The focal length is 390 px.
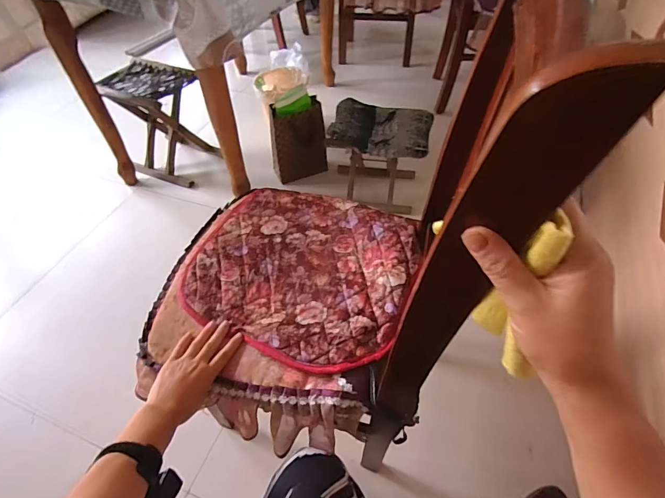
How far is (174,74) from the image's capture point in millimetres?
1384

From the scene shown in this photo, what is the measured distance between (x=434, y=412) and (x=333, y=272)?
1.372ft

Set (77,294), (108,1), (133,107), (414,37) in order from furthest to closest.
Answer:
(414,37)
(133,107)
(77,294)
(108,1)

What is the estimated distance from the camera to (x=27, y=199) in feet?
5.31

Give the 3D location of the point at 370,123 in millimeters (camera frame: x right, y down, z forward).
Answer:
(125, -414, 1283)

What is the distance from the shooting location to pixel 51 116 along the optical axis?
1.61m

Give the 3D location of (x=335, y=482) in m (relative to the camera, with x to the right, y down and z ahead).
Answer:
(0.004, 0.295, 0.487)

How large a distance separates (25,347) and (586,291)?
4.496 ft

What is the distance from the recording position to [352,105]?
4.173 feet

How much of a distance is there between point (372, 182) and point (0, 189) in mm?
1489

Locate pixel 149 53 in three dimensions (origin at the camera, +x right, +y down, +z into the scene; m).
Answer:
(-1.007, -1.075, 2.132)

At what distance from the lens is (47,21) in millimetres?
1106

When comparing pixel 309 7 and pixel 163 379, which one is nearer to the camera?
pixel 163 379

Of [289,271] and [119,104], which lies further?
[119,104]

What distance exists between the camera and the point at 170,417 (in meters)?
0.50

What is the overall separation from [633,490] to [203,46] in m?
0.94

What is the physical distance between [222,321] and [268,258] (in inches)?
5.84

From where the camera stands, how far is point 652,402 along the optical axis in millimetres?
699

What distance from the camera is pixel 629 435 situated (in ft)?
0.70

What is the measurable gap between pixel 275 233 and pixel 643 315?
0.76 m

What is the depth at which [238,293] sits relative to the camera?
665 mm

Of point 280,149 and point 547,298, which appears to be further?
point 280,149

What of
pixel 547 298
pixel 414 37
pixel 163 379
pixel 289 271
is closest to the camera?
pixel 547 298
